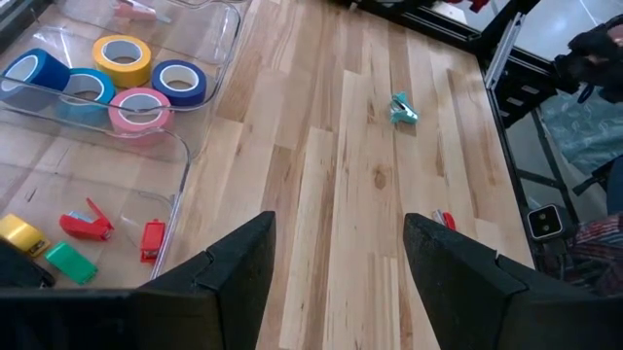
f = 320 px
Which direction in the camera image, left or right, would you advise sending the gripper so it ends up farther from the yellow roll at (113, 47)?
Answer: right
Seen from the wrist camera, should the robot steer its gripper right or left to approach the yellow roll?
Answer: left
